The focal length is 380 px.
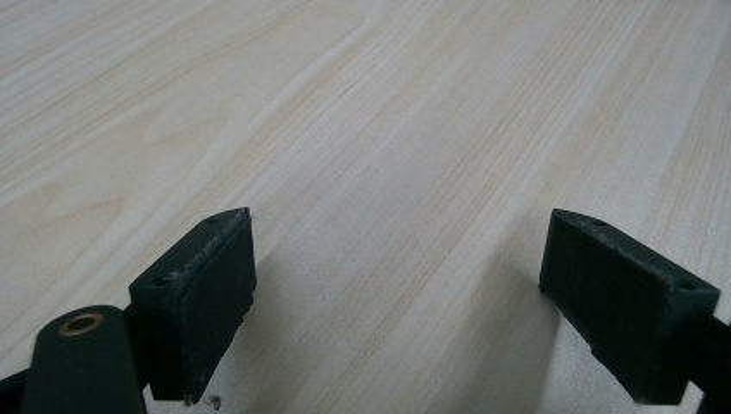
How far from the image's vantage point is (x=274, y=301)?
10.2cm

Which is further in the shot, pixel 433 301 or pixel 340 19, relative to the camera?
pixel 340 19

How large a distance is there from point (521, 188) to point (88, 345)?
0.374 feet

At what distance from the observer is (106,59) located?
14.5cm

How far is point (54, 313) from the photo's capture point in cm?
10.0

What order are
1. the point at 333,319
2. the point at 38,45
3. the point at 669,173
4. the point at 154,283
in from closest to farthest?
the point at 154,283
the point at 333,319
the point at 669,173
the point at 38,45

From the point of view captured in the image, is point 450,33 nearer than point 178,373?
No

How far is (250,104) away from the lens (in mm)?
134

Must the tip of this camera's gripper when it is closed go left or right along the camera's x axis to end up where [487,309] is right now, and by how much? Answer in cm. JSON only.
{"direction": "right", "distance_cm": 2.3}

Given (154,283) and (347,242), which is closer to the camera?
(154,283)

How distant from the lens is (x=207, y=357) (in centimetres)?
6.8

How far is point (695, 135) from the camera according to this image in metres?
0.13

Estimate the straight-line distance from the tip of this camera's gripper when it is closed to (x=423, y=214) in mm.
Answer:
10

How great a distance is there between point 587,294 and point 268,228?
8.3cm

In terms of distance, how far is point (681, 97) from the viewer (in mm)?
138

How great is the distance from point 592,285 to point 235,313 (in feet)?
0.24

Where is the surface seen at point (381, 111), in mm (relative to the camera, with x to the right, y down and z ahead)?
(6, -34, 133)

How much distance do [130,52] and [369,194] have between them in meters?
0.11

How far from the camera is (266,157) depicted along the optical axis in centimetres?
12.3

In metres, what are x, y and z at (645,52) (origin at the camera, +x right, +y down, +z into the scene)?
(0.113, -0.062, 0.150)

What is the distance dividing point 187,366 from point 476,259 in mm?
78

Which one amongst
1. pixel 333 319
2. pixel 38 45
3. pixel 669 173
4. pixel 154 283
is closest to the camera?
pixel 154 283

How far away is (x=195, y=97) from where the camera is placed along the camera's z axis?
0.446 ft

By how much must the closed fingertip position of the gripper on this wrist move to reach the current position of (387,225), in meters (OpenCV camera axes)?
(-0.003, -0.002, -0.001)

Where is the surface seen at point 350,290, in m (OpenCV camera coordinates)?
(-0.004, 0.023, 0.103)

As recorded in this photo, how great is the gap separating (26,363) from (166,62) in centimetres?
10.8

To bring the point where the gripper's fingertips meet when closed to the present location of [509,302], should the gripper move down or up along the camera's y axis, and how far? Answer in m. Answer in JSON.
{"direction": "down", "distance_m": 0.019}
